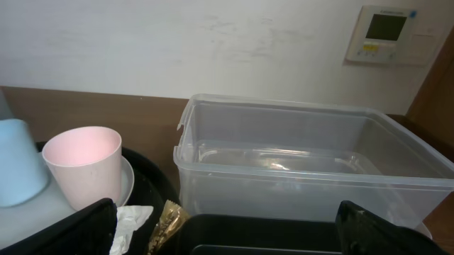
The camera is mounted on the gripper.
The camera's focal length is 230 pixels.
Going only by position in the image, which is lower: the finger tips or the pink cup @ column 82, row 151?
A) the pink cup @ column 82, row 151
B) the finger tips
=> B
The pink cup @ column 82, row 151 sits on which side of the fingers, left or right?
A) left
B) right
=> A
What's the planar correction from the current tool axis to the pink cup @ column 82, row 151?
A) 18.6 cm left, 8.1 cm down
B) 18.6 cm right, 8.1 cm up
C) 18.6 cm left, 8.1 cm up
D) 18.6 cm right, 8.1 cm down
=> A
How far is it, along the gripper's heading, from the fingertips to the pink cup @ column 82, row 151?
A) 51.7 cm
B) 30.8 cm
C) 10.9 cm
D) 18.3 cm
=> D
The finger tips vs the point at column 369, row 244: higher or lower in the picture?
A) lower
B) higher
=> B
